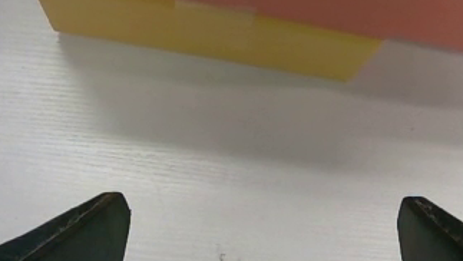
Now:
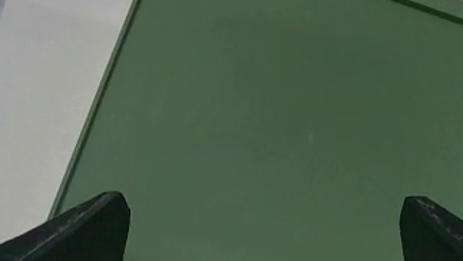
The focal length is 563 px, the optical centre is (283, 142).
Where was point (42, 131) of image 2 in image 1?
out of view
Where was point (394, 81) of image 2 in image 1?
out of view
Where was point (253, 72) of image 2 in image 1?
out of view
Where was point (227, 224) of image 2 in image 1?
out of view
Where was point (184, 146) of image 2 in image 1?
out of view
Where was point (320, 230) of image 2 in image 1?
out of view
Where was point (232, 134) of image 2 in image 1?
out of view
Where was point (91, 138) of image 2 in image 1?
out of view
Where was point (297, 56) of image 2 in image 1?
out of view
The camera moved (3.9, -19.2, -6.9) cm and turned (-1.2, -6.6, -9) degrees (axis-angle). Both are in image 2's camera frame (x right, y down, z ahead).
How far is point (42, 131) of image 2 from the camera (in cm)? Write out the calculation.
Match in image 1: out of view, so can't triangulate
Depth ~ 45.4 cm
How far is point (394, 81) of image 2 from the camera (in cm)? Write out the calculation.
Match in image 1: out of view, so can't triangulate
Depth ~ 26.6 cm
